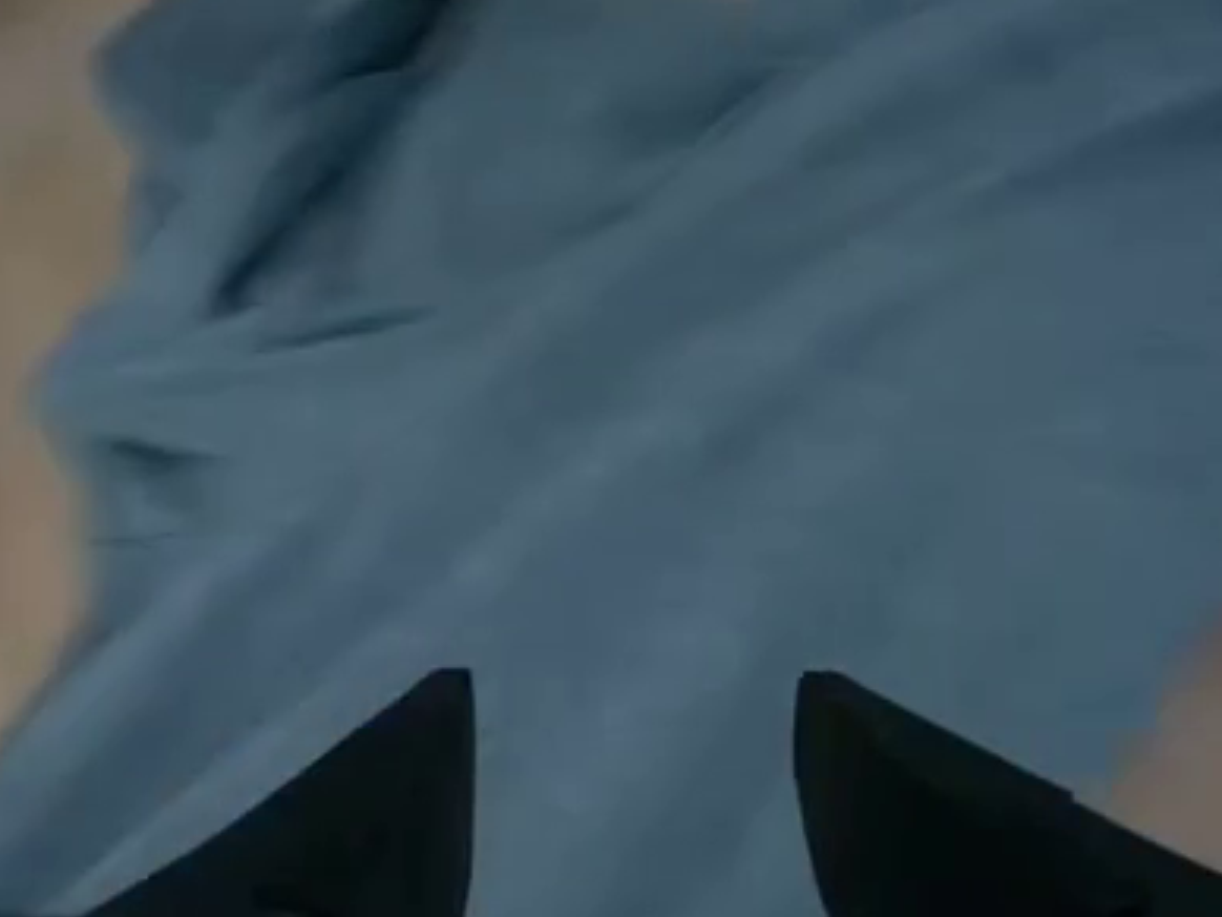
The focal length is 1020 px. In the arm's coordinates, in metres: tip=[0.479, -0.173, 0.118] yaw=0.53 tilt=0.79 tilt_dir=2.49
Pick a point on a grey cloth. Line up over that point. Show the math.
Grey cloth: pixel (710, 338)
Spot straight below the gripper: (807, 828)
Error right in the picture ≈ -0.012 m
Error up in the picture ≈ 0.112 m
Picture right, in the arm's axes = (cos(yaw), sin(yaw)) = (cos(0.53), sin(0.53)) = (0.863, 0.506)
Picture up, in the arm's axes = (-sin(yaw), cos(yaw)) = (-0.506, 0.863)
Move = error right × picture right + error up × picture up = -0.012 × (0.863, 0.506) + 0.112 × (-0.506, 0.863) = (-0.067, 0.091) m
New position = tip + move = (0.479, -0.173) + (-0.067, 0.091) = (0.412, -0.082) m
Distance to move = √((-0.067)² + 0.091²) = 0.113 m
Lined up to begin with (within 0.02 m)? 0.113 ≥ 0.02, so no
